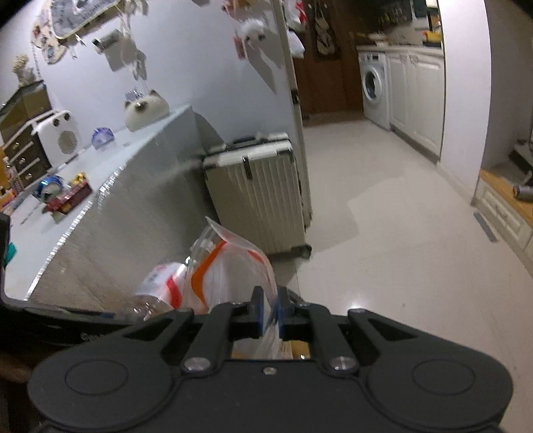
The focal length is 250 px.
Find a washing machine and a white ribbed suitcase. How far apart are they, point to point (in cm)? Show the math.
Washing machine: at (372, 63), depth: about 192.7 cm
White ribbed suitcase: at (252, 184), depth: about 89.5 cm
Gap across the image: about 185.8 cm
Depth gap = 192.7 - 89.5 = 103.2 cm
Total distance = sqrt(gap across the image^2 + depth gap^2) = sqrt(185.8^2 + 103.2^2) = 212.5 cm
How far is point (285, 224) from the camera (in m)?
1.029
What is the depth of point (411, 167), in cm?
159.0
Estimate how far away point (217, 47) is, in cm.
74.9
